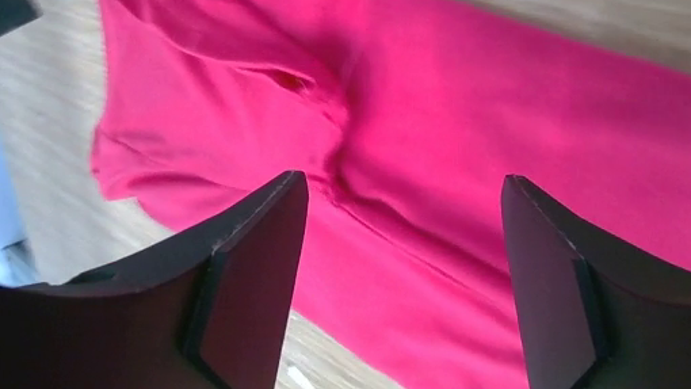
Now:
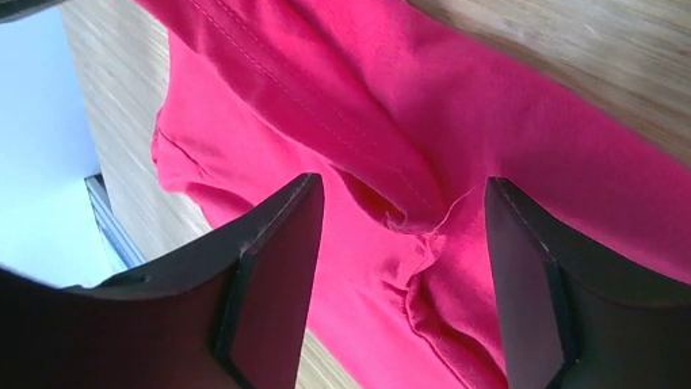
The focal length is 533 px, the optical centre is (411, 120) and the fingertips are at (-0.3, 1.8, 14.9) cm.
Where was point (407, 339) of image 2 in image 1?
[331, 231]
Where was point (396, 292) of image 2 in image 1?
[318, 180]
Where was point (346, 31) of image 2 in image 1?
out of view
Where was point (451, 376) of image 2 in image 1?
[371, 242]
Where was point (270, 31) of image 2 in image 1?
[201, 1]
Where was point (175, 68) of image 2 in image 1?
[114, 68]
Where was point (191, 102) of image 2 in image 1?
[130, 96]
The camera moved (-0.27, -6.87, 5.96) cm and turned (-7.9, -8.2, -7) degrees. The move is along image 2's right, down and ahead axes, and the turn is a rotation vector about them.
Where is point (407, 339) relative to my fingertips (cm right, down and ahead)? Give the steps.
Match in image 1: (331, 231)
Lens distortion: small
Without the rotation = (331, 231) rotated by (7.9, 8.2, 7) degrees = (400, 150)
Parallax in y = 150 - 339 = -189 px
Pixels from centre = 150 - 120 = 30 px
Depth = (focal length · move down - pixels from centre · move ahead) / parallax = (533 · (-6.87) - 30 · 5.96) / (-189) = (-3661.71 - 178.8) / (-189) = -3840.51 / (-189) = 20.3 cm
Right of the camera = (x - centre x) · depth / focal length = (407 - 411) · 20.3 / 533 = -0.2 cm
Down from the camera = (y - centre y) · depth / focal length = (339 - 120) · 20.3 / 533 = 8.3 cm
Offset = (right, down, depth) - fingertips = (-0.2, 8.3, 20.3) - (-0.3, 1.8, 14.9) = (0.1, 6.5, 5.4) cm
Between the fingers? no
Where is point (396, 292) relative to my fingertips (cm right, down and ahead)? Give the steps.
Match in image 1: (318, 180)
Lens distortion: small
Without the rotation = (318, 180) rotated by (7.9, 8.2, 7) degrees = (393, 99)
Parallax in y = 99 - 292 = -193 px
Pixels from centre = 99 - 120 = -21 px
Depth = (focal length · move down - pixels from centre · move ahead) / parallax = (533 · (-6.87) - (-21) · 5.96) / (-193) = (-3661.71 - (-125.16)) / (-193) = -3536.55 / (-193) = 18.3 cm
Right of the camera = (x - centre x) · depth / focal length = (396 - 411) · 18.3 / 533 = -0.5 cm
Down from the camera = (y - centre y) · depth / focal length = (292 - 120) · 18.3 / 533 = 5.9 cm
Offset = (right, down, depth) - fingertips = (-0.5, 5.9, 18.3) - (-0.3, 1.8, 14.9) = (-0.2, 4.1, 3.4) cm
Between the fingers? no
